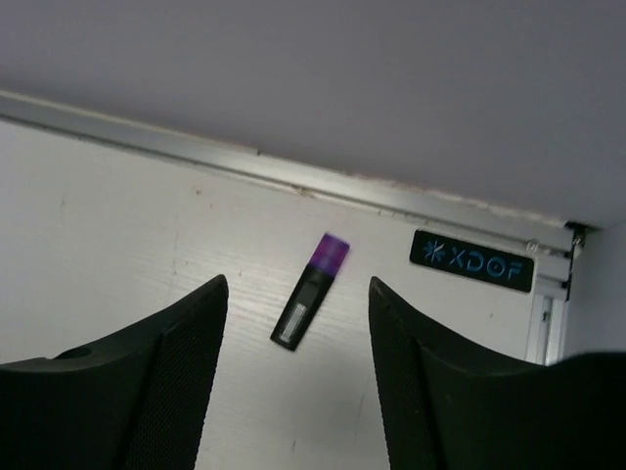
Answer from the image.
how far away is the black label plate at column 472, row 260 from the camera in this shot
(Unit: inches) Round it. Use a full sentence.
The black label plate at column 472, row 260 lies at roughly 14 in from the camera.
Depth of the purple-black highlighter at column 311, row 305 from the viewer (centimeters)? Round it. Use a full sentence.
Seen from the camera, the purple-black highlighter at column 311, row 305 lies at a depth of 33 cm.
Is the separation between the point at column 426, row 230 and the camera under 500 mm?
yes
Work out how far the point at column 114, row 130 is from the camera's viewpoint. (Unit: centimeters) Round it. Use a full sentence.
From where the picture was taken, the point at column 114, row 130 is about 41 cm away.
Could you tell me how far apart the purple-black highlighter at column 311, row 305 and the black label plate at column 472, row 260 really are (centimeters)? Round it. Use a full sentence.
The purple-black highlighter at column 311, row 305 and the black label plate at column 472, row 260 sit about 15 cm from each other.
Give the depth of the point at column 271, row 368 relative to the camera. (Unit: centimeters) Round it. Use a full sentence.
The point at column 271, row 368 appears at a camera distance of 33 cm.
